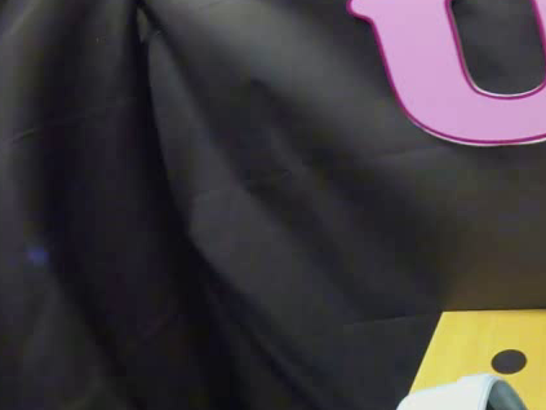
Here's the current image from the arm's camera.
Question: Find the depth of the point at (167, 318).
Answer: About 64.5 cm.

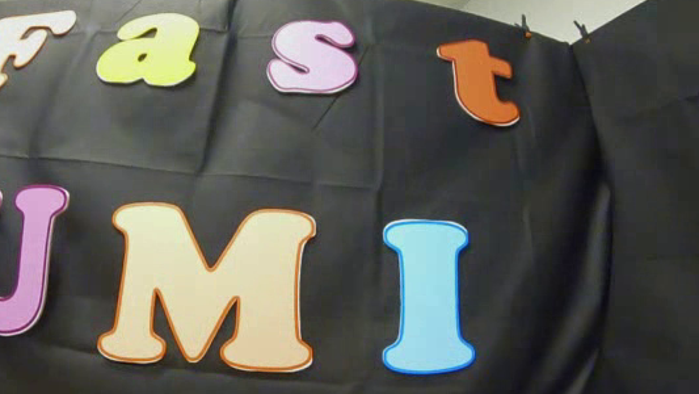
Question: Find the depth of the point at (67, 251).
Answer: About 60.7 cm.

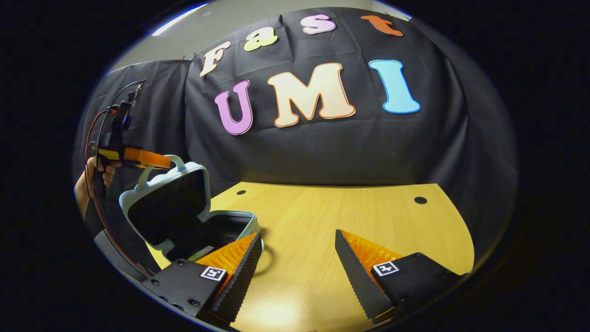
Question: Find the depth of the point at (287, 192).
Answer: About 69.1 cm.

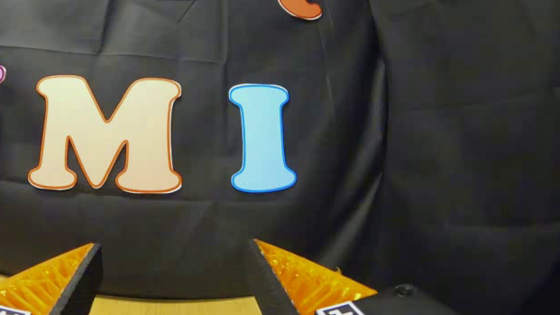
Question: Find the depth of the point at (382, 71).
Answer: About 99.6 cm.

